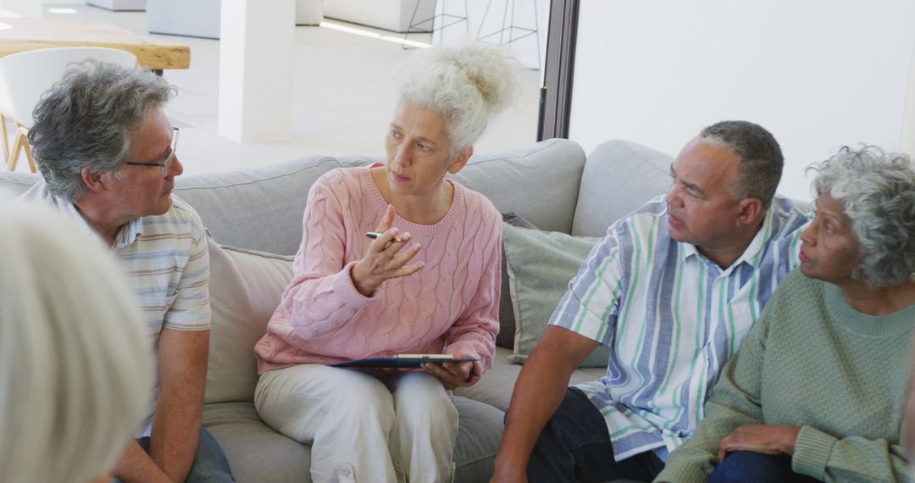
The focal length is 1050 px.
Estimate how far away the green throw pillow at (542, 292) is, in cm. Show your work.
Edges: (506, 219), (513, 363)
Physical size ≈ 39.6 cm
Size in pixels = sqrt((513 - 506)^2 + (363 - 219)^2) = 144 px
Distance = focal length * physical size / size in pixels = 1050 * 39.6 / 144 = 288.8 cm
